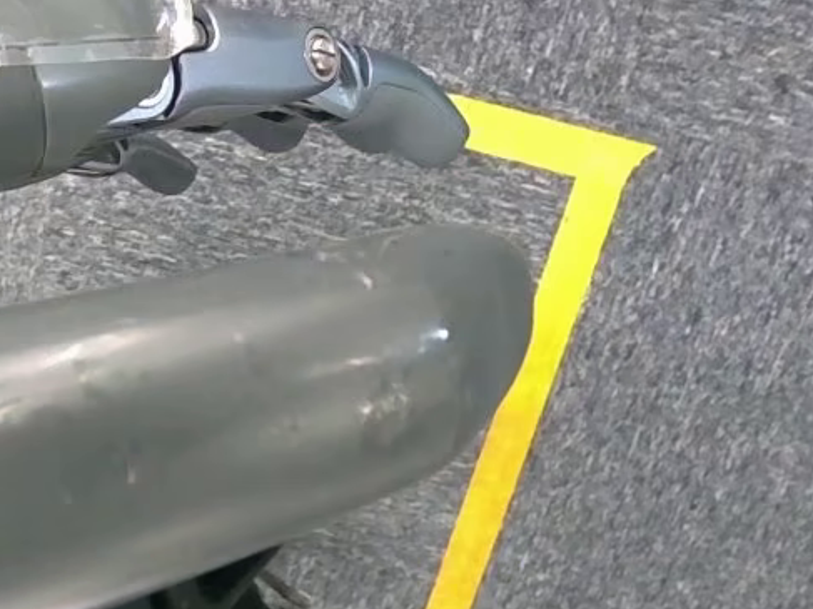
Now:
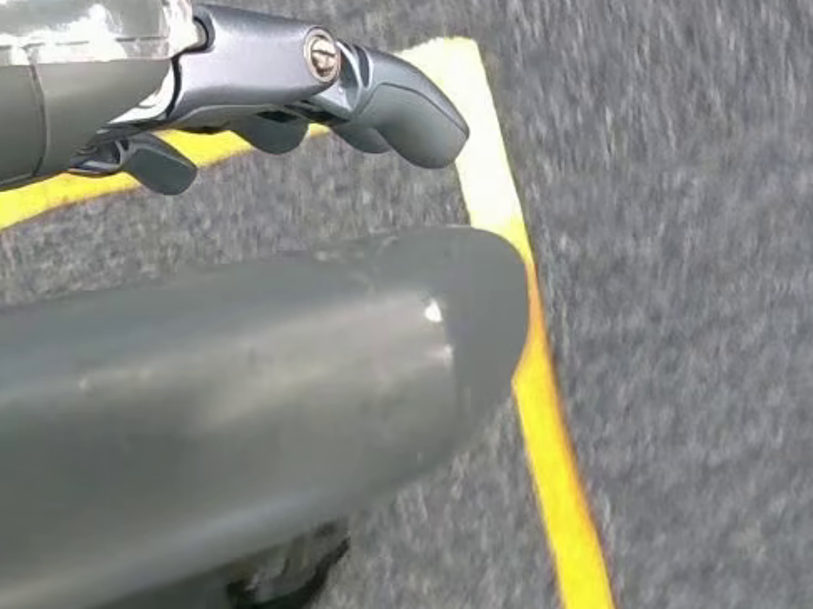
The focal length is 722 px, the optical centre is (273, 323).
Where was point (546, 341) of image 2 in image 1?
hidden
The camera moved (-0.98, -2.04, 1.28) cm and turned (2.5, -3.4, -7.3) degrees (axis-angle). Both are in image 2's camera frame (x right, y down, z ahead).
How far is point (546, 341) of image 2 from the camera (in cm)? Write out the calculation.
Same point in image 1: hidden, so can't triangulate
Estimated depth: about 72.1 cm
